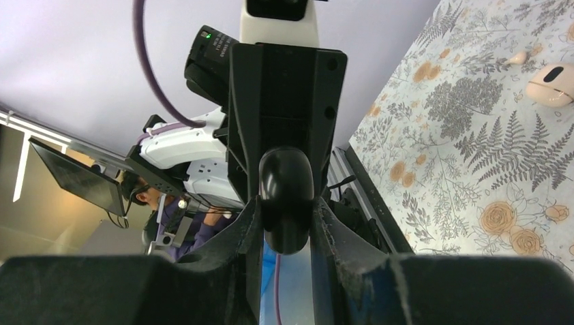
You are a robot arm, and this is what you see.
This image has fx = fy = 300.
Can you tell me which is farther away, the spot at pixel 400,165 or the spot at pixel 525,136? spot at pixel 400,165
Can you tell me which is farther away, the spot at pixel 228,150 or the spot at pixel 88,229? spot at pixel 88,229
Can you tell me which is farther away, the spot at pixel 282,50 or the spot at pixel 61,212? spot at pixel 61,212
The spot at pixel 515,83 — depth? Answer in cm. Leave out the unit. 37.8
